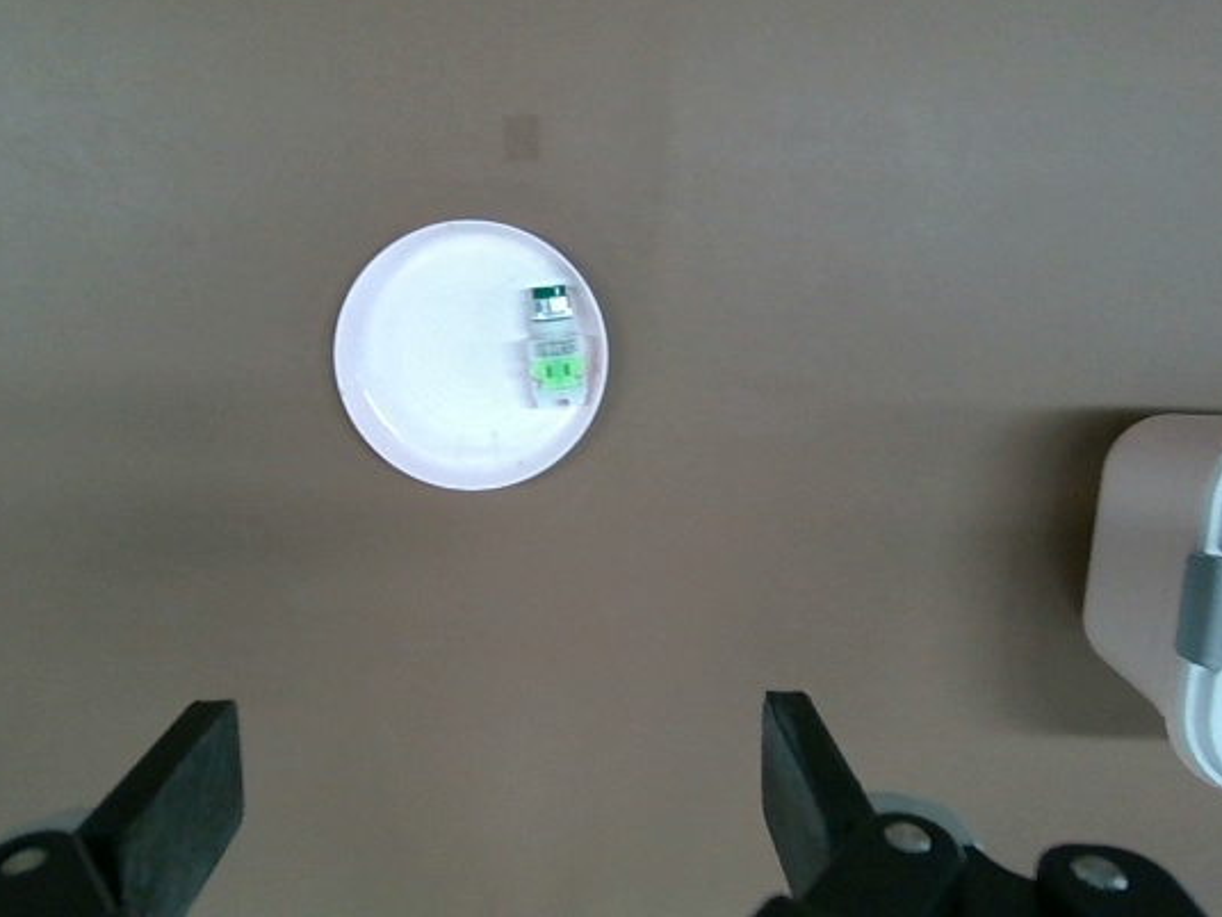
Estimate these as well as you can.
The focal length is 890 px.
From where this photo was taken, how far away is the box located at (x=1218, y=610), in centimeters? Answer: 49.1
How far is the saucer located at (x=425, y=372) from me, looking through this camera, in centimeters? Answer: 61.3
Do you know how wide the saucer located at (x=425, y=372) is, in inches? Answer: 7.4
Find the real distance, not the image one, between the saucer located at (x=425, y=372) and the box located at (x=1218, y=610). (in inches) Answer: 19.6
